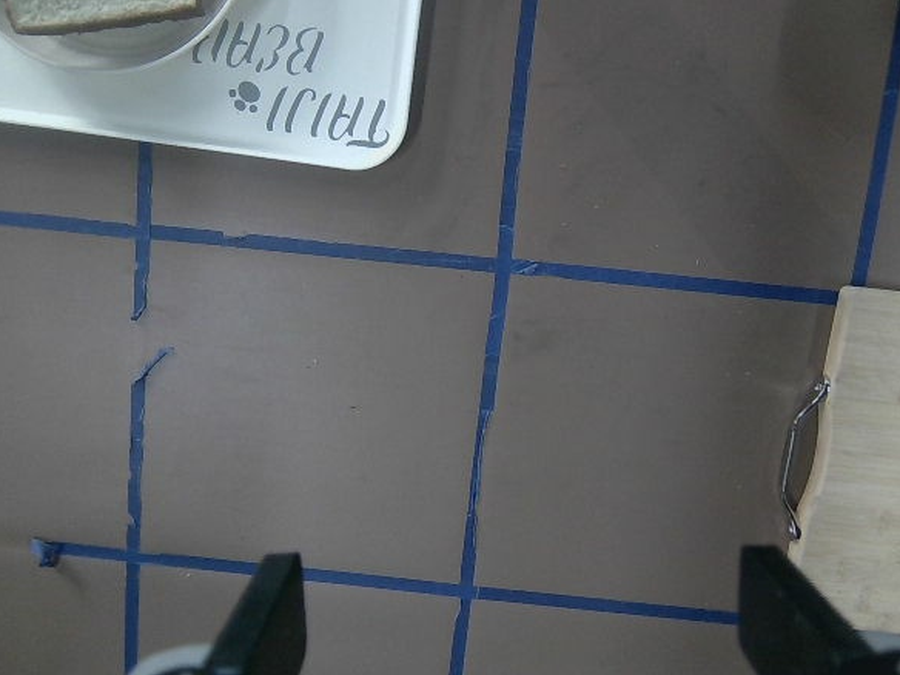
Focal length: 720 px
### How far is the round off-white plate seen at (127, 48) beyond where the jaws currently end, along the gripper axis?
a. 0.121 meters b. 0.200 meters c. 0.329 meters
c

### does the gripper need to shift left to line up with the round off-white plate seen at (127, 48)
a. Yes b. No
a

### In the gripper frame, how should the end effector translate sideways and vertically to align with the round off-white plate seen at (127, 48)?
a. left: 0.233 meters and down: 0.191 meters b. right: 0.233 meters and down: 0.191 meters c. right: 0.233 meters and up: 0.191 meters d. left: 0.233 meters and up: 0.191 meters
d

